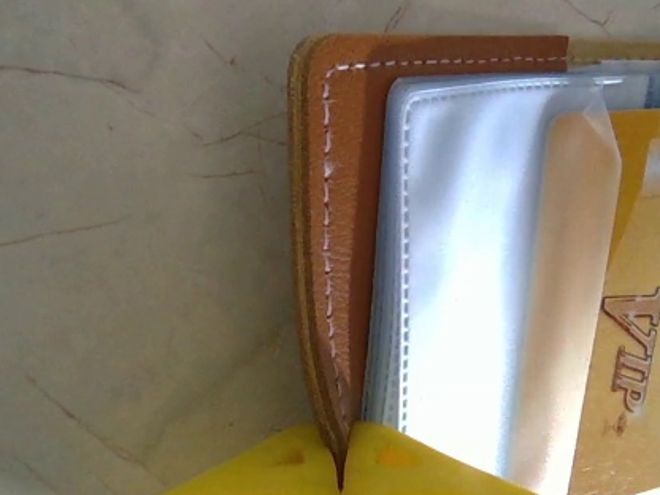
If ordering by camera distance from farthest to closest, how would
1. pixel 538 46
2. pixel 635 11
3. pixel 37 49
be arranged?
1. pixel 635 11
2. pixel 538 46
3. pixel 37 49

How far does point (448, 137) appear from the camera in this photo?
0.265 ft

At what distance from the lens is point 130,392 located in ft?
0.279

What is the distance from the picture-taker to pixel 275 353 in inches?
3.74

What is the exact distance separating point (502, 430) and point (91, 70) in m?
0.083

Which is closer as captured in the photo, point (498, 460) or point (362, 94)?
point (362, 94)

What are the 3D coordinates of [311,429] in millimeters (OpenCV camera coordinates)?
(-3, 25, 88)

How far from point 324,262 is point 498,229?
0.029 m

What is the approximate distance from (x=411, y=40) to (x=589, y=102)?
32 mm

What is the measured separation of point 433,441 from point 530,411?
2.1 centimetres

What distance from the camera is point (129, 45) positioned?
71mm

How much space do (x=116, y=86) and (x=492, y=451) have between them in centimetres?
8.2

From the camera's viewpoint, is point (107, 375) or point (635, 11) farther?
point (635, 11)

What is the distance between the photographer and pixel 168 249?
0.082m

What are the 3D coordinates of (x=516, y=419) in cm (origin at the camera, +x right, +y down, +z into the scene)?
(3.2, 2.9, 10.6)

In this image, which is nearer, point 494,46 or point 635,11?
point 494,46

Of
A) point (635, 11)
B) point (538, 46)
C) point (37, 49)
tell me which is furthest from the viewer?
point (635, 11)

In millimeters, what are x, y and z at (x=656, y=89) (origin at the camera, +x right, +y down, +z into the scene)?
(55, -27, 103)

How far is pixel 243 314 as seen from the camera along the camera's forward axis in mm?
90

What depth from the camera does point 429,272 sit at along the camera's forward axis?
8.6 centimetres

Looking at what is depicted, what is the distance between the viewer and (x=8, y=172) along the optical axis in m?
0.069

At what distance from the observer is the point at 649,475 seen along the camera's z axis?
0.134m
